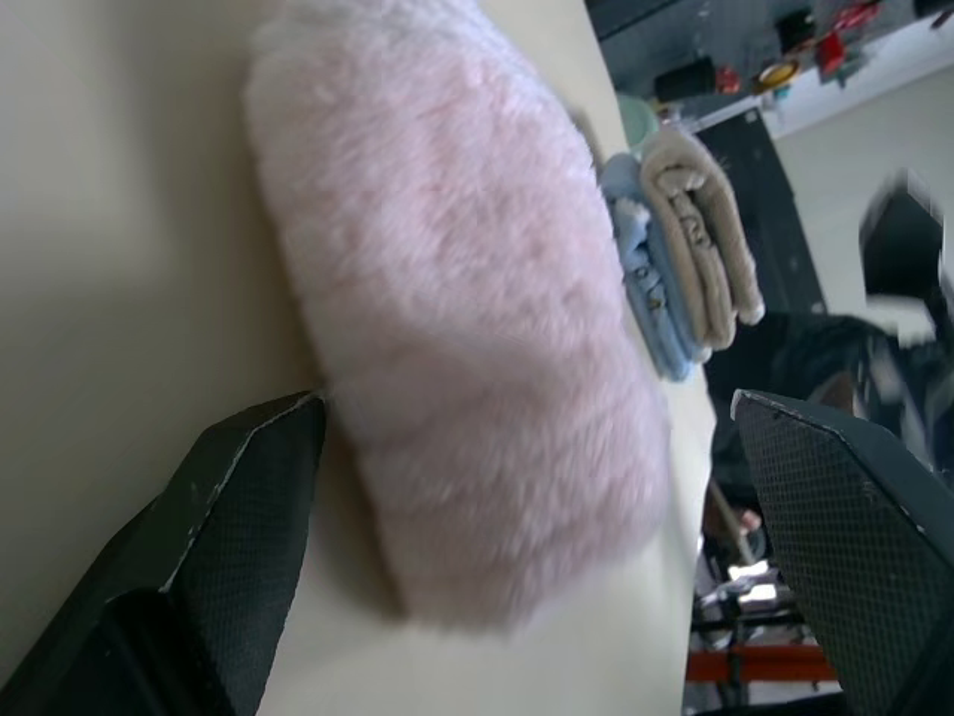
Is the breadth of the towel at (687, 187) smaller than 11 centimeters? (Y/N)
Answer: Y
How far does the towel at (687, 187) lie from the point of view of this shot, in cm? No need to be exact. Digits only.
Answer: 39
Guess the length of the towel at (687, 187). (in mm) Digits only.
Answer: 145
